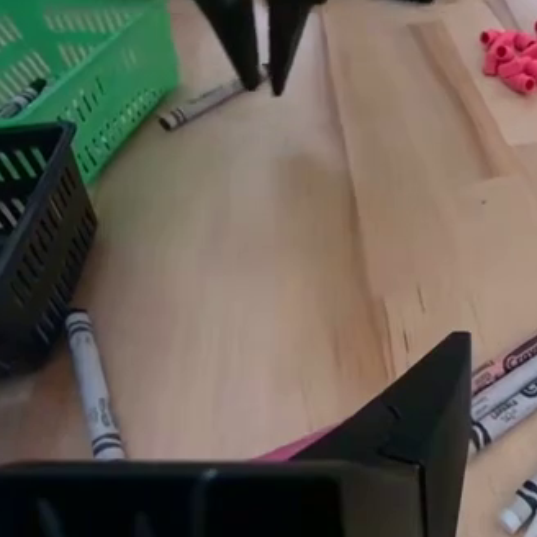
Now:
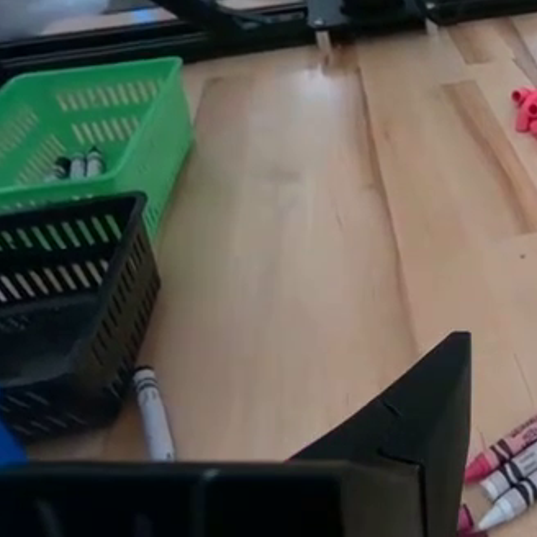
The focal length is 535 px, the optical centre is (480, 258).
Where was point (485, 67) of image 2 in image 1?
[453, 8]
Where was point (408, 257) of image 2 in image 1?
[364, 201]
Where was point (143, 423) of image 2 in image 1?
[75, 368]
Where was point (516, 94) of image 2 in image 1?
[485, 35]
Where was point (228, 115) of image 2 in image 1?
[176, 50]
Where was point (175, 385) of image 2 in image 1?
[111, 328]
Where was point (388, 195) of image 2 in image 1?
[346, 137]
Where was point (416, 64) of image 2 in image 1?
[381, 2]
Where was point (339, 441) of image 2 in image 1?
on the gripper
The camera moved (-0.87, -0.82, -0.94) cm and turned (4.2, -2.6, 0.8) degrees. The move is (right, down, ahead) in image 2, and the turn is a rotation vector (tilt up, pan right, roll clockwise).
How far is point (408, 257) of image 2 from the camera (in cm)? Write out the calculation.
In image 1: (364, 201)
Lens distortion: small
With the camera's turn undone = (364, 201) rotated by (-4.2, 2.6, -0.8) degrees = (389, 242)
Parallax in x = 389 - 408 = -19 px
Pixels from centre = 389 - 480 = -91 px
Depth = (focal length × move right - pixels from centre × move ahead) / parallax = (535 × (-0.87) - (-91) × (-0.94)) / (-19) = (-465.45 - 85.54) / (-19) = -550.99 / (-19) = 29.0 cm
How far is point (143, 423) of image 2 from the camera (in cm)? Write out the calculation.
In image 1: (75, 368)
Lens distortion: too large to triangulate
Estimated depth ≈ 22.4 cm
